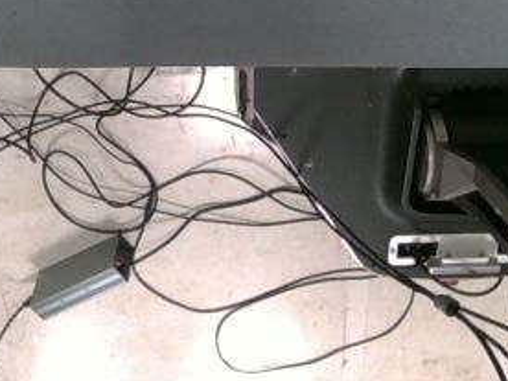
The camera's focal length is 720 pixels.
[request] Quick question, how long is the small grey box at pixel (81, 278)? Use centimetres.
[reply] 23.4 centimetres
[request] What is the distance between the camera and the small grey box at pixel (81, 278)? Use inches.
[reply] 54.8 inches
